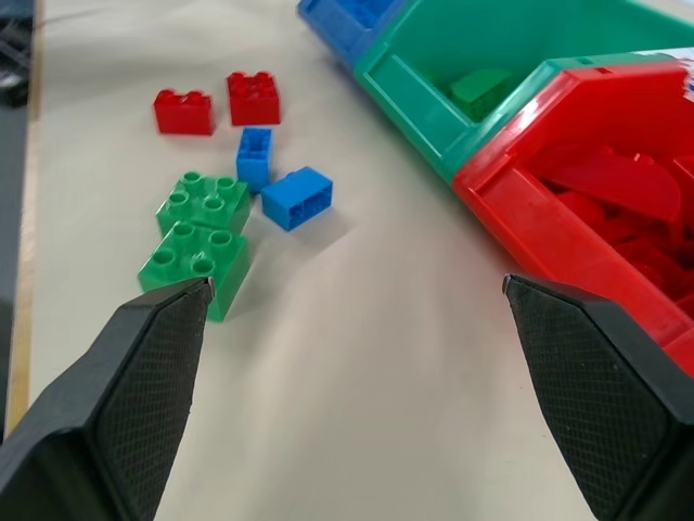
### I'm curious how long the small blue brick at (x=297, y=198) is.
0.037 meters.

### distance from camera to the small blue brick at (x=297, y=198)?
0.215 meters.

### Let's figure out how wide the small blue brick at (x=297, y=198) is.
0.024 meters.

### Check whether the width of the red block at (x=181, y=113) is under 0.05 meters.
Yes.

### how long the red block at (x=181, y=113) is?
0.033 meters.

